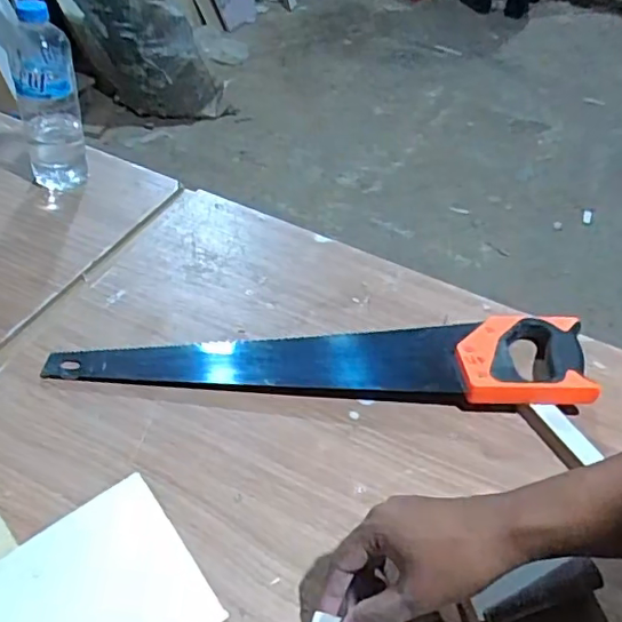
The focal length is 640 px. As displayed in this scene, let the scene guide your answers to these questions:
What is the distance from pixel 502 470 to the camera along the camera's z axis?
1.853 feet

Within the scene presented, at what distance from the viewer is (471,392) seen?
593 mm

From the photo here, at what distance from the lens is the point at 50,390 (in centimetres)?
56.9

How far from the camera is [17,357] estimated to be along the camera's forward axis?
591 millimetres

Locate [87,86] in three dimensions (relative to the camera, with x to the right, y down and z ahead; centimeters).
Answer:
(-89.2, -89.7, 250.0)

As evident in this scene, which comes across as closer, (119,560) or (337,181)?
(119,560)

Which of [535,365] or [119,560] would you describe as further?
[535,365]

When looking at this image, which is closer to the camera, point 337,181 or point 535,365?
point 535,365

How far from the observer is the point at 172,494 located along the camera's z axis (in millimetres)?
514

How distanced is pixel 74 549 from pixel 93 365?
0.206 meters

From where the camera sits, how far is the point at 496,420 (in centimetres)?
60.9

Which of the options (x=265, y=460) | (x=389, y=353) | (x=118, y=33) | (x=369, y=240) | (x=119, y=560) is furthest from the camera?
(x=118, y=33)

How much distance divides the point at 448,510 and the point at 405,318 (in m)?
0.305

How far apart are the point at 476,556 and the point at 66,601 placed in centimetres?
26.2

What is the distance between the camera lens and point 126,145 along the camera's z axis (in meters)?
2.303

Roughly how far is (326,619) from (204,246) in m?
0.442

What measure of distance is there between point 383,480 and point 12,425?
32.1cm

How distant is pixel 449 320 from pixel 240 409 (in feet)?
0.829

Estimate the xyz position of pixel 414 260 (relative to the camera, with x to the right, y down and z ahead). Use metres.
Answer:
(0.329, -0.162, 2.041)

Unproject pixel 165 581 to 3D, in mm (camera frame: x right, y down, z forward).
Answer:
(-100, 186, 435)

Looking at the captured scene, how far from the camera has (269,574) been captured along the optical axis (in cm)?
47.9

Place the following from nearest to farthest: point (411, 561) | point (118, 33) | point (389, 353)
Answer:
point (411, 561) < point (389, 353) < point (118, 33)

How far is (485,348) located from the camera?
636 mm
